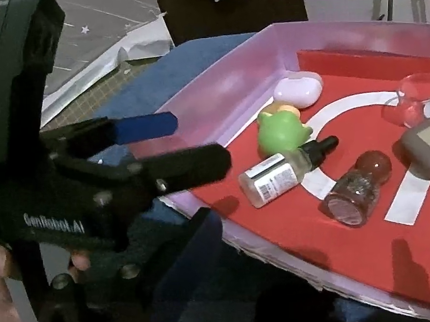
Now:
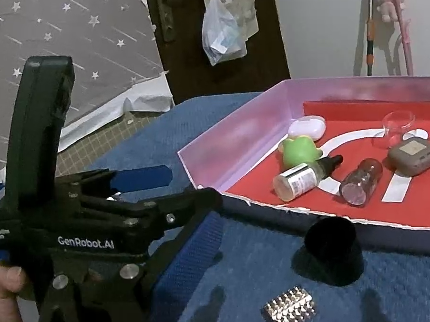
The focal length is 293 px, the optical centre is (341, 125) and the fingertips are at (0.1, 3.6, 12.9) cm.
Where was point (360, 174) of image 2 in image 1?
[356, 182]
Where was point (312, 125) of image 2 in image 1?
[304, 85]
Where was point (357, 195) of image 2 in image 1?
[350, 214]
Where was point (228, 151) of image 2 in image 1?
[206, 114]
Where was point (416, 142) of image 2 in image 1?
out of view
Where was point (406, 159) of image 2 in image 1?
[426, 154]
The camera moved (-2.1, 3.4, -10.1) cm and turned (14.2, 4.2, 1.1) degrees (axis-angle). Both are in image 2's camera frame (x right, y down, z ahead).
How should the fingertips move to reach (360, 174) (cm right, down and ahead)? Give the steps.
Match in image 1: (356, 182)
Lens distortion: small
With the camera's turn undone = (356, 182) rotated by (-14.2, -4.2, -1.1) degrees = (337, 263)
Shift in y = 263 - 174 = 89 px
Pixels from centre = 263 - 125 = 138 px
Depth = (focal length * move down - pixels from centre * move ahead) / shift = (293 * 3.4 - 138 * (-10.1)) / 89 = (996.2 - (-1393.8)) / 89 = 2390 / 89 = 26.9 cm
Right of the camera = (x - centre x) * depth / focal length = (360 - 341) * 26.9 / 293 = 1.7 cm
Down from the camera = (y - centre y) * depth / focal length = (174 - 125) * 26.9 / 293 = 4.5 cm
From the fingertips = (right, down, depth) - fingertips = (1.7, 4.5, 26.9) - (0.1, 3.6, 12.9) = (1.6, 0.9, 14.0) cm
Is that point where the fingertips would close? no
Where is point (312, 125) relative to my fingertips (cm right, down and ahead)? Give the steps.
Match in image 1: (304, 85)
Lens distortion: small
With the camera's turn undone = (304, 85) rotated by (-14.2, -4.2, -1.1) degrees = (282, 159)
Shift in y = 159 - 125 = 34 px
Pixels from centre = 159 - 125 = 34 px
Depth = (focal length * move down - pixels from centre * move ahead) / shift = (293 * 3.4 - 34 * (-10.1)) / 34 = (996.2 - (-343.4)) / 34 = 1339.6 / 34 = 39.4 cm
Right of the camera = (x - centre x) * depth / focal length = (312 - 341) * 39.4 / 293 = -3.9 cm
Down from the camera = (y - centre y) * depth / focal length = (125 - 125) * 39.4 / 293 = 0.0 cm
From the fingertips = (right, down, depth) - fingertips = (-3.9, 0.0, 39.4) - (0.1, 3.6, 12.9) = (-4.0, -3.6, 26.5) cm
Is that point where the fingertips would close? no
